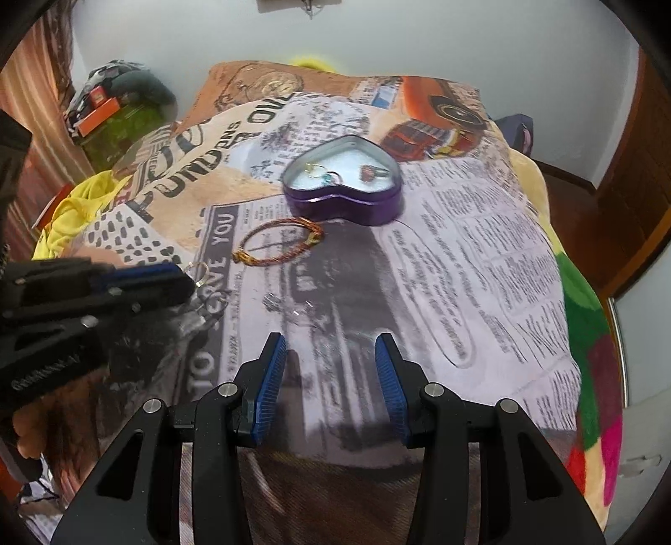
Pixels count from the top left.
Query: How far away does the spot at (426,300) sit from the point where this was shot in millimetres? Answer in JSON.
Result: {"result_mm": 149}
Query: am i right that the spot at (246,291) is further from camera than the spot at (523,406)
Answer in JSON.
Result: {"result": true}
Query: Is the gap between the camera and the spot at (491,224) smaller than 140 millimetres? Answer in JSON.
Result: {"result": false}
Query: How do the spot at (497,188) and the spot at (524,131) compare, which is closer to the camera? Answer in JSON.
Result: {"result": "spot at (497,188)"}
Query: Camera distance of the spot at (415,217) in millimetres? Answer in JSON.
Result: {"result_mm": 203}
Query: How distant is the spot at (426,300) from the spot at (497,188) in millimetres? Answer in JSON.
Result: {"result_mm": 181}
